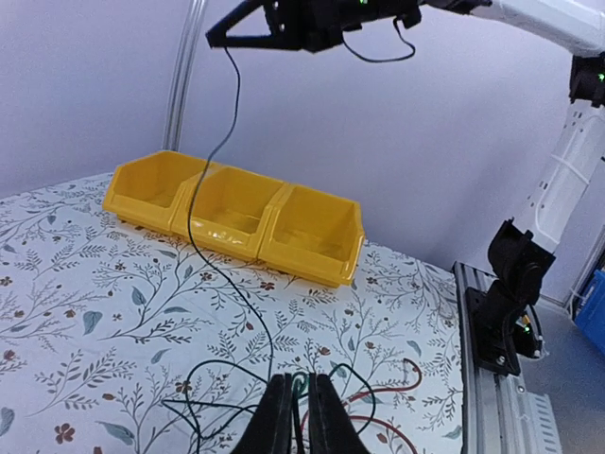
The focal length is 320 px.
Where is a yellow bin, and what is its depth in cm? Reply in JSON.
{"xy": [314, 236], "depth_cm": 53.9}
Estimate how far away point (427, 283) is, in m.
0.491
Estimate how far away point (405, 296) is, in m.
0.440
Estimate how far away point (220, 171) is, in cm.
49.9
